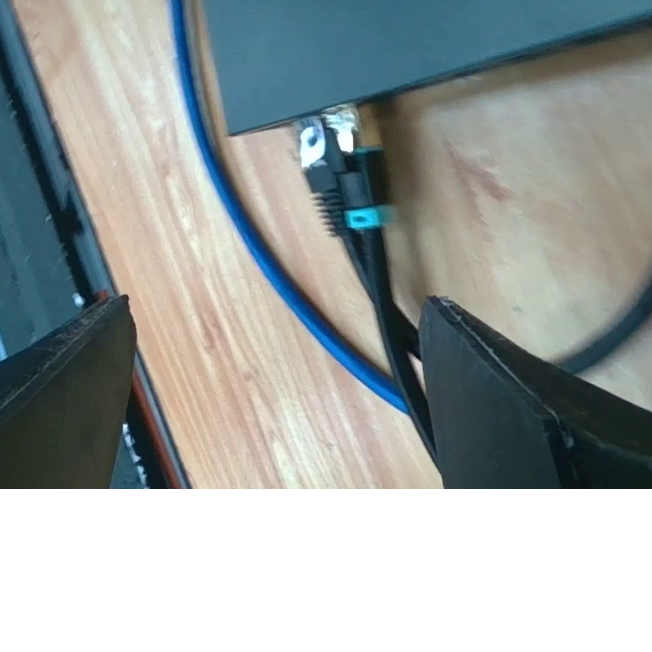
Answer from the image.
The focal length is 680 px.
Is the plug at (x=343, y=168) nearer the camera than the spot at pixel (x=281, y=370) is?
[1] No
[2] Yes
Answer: 2
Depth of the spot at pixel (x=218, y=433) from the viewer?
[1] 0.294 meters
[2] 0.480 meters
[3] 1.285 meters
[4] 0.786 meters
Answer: 1
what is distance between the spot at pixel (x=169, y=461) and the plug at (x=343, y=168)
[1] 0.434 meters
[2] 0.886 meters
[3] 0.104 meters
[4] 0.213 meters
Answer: 4
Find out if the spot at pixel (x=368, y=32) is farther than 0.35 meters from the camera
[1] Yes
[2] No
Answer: 2
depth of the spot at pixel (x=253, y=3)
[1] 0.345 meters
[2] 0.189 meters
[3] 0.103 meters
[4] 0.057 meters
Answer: 2
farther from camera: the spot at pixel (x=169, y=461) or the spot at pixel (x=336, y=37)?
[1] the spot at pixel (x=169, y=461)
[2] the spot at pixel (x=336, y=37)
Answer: 1
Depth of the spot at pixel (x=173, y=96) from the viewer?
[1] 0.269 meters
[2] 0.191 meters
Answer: 1
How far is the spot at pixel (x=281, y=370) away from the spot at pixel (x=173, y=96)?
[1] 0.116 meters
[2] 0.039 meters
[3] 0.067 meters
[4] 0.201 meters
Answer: 1
